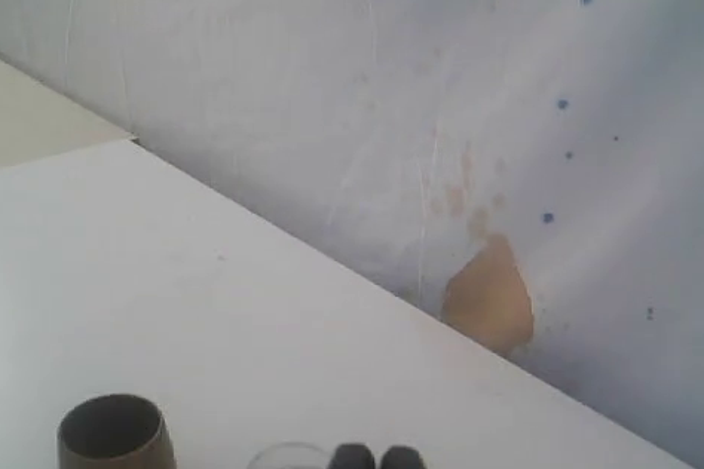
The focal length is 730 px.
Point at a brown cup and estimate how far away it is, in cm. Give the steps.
Location: (115, 448)
Endpoints: (60, 462), (174, 462)
Size in the image = 174 − 60 = 114 px
Physical size ≈ 7.2 cm
Distance = focal length × physical size / size in the image = 730 × 7.2 / 114 = 46.1 cm
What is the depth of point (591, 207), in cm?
61.4
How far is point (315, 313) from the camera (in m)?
0.743
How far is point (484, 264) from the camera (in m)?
0.717
